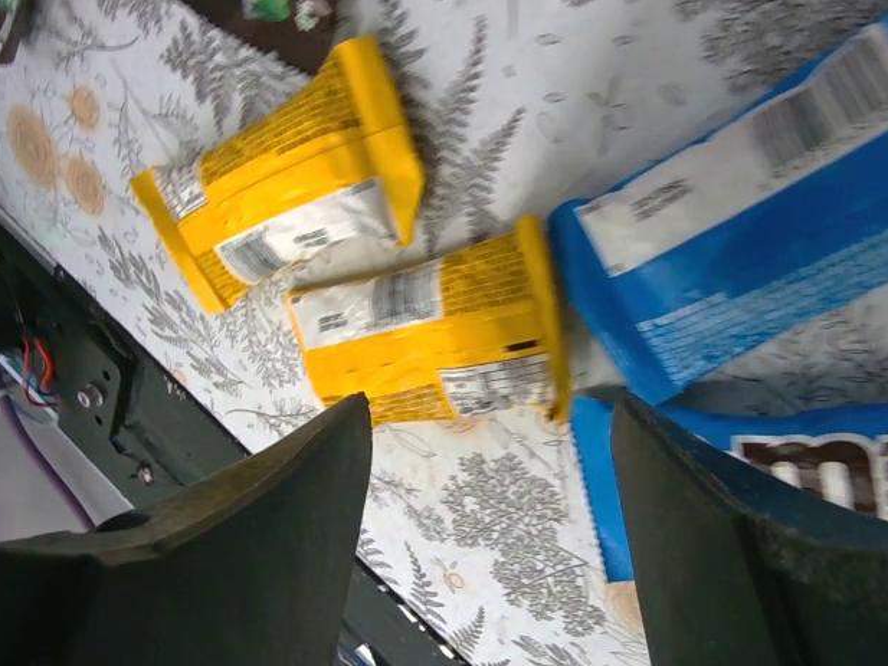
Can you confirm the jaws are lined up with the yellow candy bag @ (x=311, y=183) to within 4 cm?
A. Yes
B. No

B. No

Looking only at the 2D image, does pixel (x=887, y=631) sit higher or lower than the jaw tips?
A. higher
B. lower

B. lower

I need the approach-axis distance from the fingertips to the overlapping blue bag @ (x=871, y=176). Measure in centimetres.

2.4 cm

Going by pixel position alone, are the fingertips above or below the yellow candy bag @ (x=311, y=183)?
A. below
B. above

A. below

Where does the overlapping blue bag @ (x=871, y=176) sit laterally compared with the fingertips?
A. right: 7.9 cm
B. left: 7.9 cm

A. right: 7.9 cm

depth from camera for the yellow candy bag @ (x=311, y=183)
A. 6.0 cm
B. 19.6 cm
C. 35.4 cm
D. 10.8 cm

B. 19.6 cm

